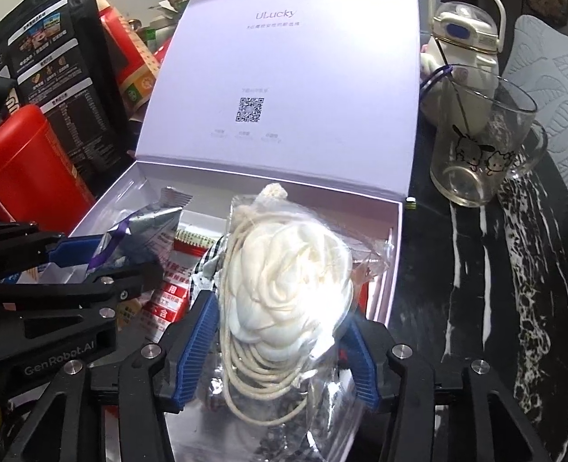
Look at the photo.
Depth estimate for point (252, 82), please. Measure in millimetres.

179 millimetres.

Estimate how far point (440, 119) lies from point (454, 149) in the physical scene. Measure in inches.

1.2 inches.

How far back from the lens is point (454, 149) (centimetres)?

18.6 centimetres.

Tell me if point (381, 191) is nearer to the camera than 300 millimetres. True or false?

True.

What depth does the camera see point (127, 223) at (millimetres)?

139 millimetres.

